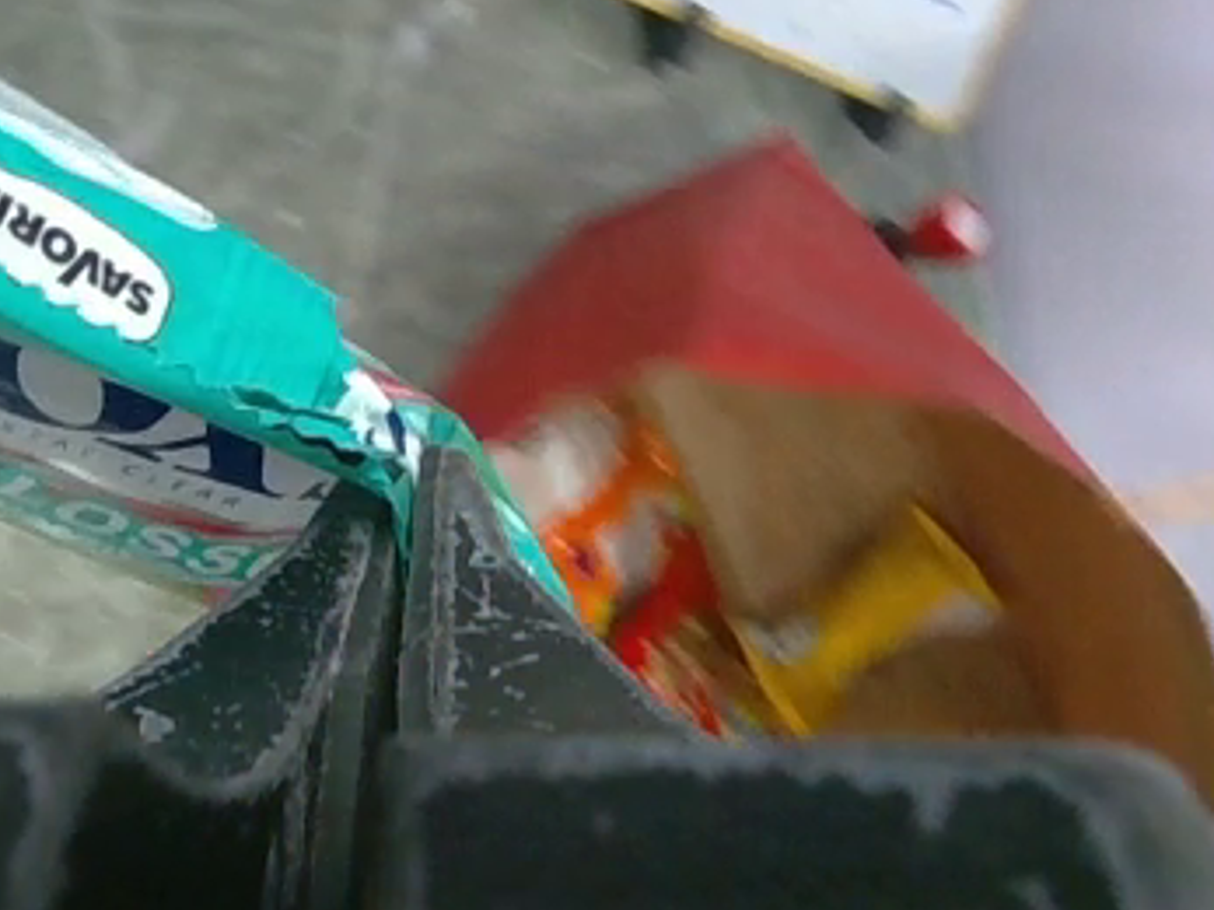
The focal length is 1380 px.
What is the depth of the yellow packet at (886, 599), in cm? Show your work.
Actual size ≈ 10.8 cm
Opposite edges: (761, 688), (961, 547)
Size in pixels = √((961 - 761)² + (688 - 547)²) = 245 px
Distance from the camera = focal length × actual size / size in pixels = 1380 × 10.8 / 245 = 60.8 cm
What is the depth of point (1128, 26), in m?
0.772
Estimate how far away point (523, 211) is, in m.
0.633
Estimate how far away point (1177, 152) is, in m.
0.748
